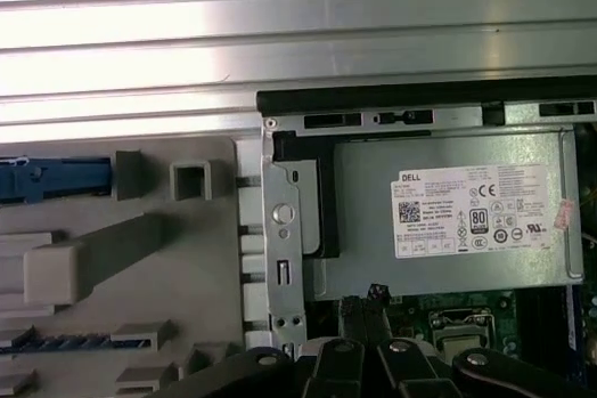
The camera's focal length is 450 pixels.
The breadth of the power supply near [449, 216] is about 10.9 centimeters.
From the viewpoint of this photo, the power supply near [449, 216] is 22.0 centimeters away.
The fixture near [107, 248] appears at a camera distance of 27.0 centimeters.
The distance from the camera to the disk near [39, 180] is 24.8 centimeters.
